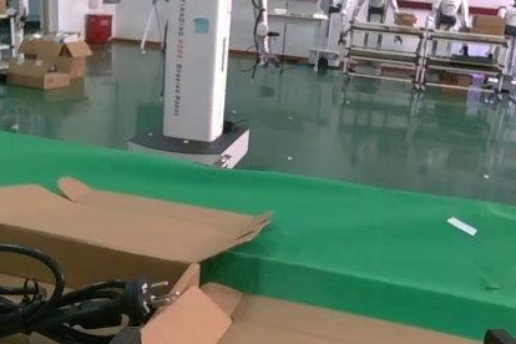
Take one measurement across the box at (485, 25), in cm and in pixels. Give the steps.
True size ~ 34.2 cm
Opposite edges: (474, 24), (505, 27)
Apparent size = sqrt((505 - 474)**2 + (27 - 24)**2) = 31 px
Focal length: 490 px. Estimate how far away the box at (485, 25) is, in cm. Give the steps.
Depth = focal length * true size / apparent size = 490 * 34.2 / 31 = 540.6 cm
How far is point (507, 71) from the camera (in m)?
5.670
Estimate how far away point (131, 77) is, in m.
5.362
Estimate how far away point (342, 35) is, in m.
6.157
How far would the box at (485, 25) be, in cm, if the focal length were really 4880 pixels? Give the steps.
Depth = focal length * true size / apparent size = 4880 * 34.2 / 31 = 5383.7 cm
